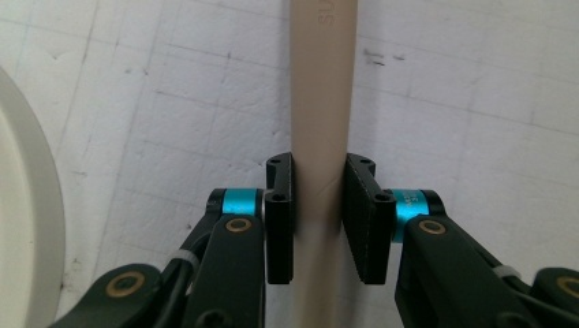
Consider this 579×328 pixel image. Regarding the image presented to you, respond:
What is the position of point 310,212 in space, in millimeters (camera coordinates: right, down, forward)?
(7, 14, 87)

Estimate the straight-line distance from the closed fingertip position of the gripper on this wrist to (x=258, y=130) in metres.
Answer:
0.029

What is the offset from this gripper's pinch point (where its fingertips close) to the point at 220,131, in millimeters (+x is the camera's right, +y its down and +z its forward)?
(-37, -19, 1)

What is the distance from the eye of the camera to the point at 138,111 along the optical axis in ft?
0.374

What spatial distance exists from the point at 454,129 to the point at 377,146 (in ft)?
0.099

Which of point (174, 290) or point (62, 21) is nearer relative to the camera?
point (174, 290)

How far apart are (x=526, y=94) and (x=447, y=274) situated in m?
0.099

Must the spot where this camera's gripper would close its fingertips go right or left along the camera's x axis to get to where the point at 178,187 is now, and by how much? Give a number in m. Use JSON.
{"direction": "left", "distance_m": 0.052}

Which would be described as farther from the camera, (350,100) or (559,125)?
(559,125)

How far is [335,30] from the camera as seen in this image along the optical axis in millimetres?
83

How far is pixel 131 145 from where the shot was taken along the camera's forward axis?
113 millimetres

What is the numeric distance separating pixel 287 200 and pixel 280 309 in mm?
48

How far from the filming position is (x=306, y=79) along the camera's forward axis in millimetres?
84

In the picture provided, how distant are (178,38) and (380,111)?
0.084 metres

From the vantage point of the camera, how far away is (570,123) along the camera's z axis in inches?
4.42

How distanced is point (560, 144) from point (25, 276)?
7.76 inches

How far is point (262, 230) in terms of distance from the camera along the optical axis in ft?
0.213

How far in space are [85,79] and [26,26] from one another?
0.033 metres

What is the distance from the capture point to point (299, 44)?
8.5 centimetres

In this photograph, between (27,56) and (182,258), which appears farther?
(27,56)

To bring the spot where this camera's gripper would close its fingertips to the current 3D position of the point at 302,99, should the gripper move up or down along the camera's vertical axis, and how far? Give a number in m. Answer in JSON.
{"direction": "up", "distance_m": 0.025}

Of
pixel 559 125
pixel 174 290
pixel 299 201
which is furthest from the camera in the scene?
pixel 559 125

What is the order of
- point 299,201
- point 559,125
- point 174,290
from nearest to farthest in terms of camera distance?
point 174,290, point 299,201, point 559,125

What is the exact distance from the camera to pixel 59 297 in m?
0.108

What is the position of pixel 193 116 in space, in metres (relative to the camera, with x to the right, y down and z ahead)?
(-0.037, -0.018, 0.114)

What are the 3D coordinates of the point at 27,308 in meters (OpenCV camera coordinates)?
(-0.087, 0.048, 0.098)

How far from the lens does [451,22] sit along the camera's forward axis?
11.6 cm
